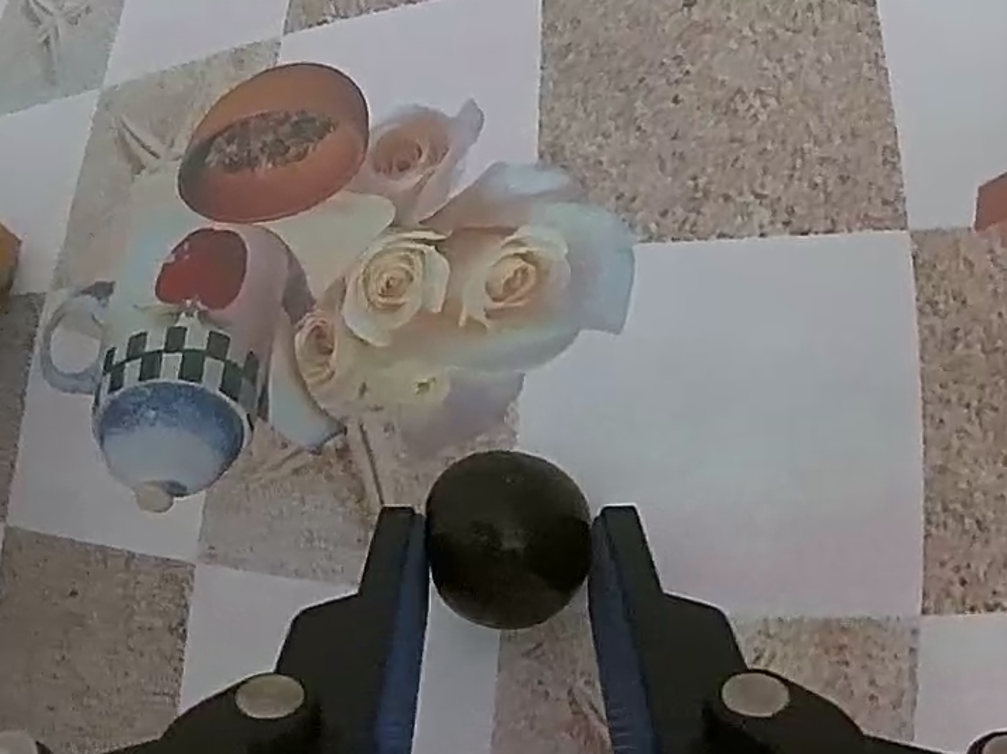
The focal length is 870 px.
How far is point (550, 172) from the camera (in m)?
0.158
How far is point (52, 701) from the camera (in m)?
0.164
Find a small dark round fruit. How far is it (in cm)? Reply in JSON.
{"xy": [504, 523], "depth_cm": 11.6}
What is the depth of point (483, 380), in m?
0.151
